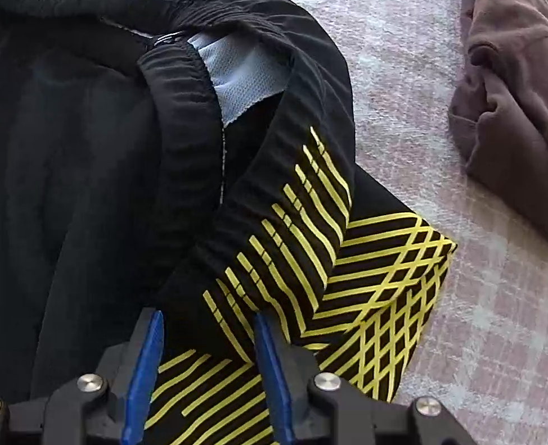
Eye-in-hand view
What's the distance from my viewpoint to the surface at 435,379?
A: 0.132 meters B: 0.014 meters C: 0.030 meters D: 0.062 meters
Answer: A
What's the depth to the surface at 69,56?
A: 0.180 meters B: 0.087 meters
Answer: A
Does the surface at 276,191 fall at a range of less than 0.08 meters from the camera?
A: No B: Yes
Answer: A
Camera distance of the surface at 117,319?
A: 0.261 meters B: 0.120 meters C: 1.234 meters D: 0.567 meters
Answer: B
From this vantage point, how far off is the surface at 138,299?
A: 0.231 meters B: 0.123 meters C: 0.807 meters D: 0.431 meters
Answer: B
Depth estimate for the surface at 262,39, please.
A: 0.127 meters B: 0.215 meters
Answer: A
how far away is the surface at 247,78 from the camera in this shot
A: 0.070 meters B: 0.124 meters
Answer: B
